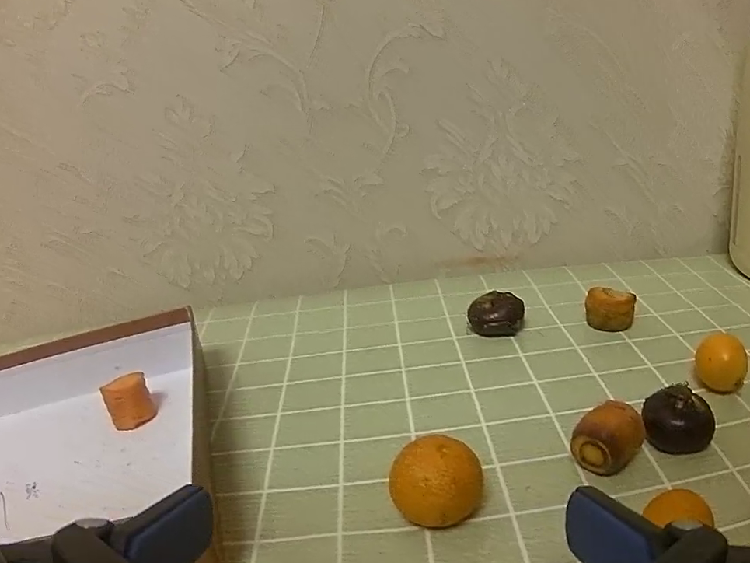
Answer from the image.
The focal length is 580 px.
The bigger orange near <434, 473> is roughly 39 mm across.
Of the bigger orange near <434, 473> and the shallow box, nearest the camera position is the bigger orange.
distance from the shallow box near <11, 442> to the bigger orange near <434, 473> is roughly 288 mm
